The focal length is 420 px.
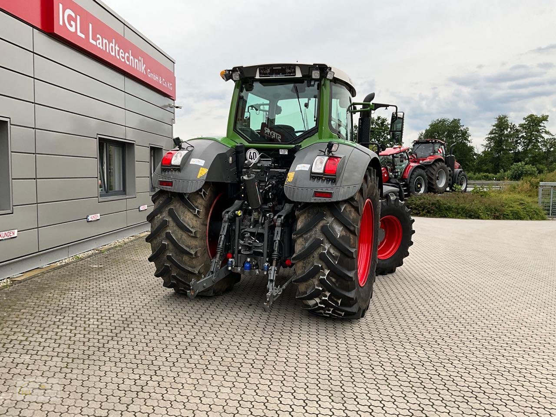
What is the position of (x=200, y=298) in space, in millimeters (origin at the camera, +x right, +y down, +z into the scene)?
(-806, 932, 4391)

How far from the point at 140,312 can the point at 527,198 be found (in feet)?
50.2

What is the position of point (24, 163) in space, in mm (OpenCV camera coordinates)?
(-3271, -574, 5473)

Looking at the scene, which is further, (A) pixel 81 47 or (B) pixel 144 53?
(B) pixel 144 53

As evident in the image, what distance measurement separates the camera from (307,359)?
304cm

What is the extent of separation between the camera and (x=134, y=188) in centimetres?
892

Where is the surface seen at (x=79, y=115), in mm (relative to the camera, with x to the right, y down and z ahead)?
(-3166, -1477, 6766)

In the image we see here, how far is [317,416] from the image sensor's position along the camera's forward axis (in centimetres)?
230

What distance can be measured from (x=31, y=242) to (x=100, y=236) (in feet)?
6.14

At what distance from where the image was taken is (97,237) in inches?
289

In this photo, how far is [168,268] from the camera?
4.05 m

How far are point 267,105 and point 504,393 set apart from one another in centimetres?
326

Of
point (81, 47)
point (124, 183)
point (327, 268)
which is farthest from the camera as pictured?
point (124, 183)

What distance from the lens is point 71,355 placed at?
9.79 feet

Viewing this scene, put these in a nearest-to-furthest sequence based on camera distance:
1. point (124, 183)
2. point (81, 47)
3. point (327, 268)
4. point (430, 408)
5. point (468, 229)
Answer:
1. point (430, 408)
2. point (327, 268)
3. point (81, 47)
4. point (124, 183)
5. point (468, 229)

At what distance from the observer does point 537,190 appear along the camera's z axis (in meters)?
17.2

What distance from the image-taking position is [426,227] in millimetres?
10977

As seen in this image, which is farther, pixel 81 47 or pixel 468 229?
pixel 468 229

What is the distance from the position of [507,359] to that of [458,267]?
10.9ft

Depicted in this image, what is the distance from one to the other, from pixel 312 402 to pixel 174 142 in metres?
2.71

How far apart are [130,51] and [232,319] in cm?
679

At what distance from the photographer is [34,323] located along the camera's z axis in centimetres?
363
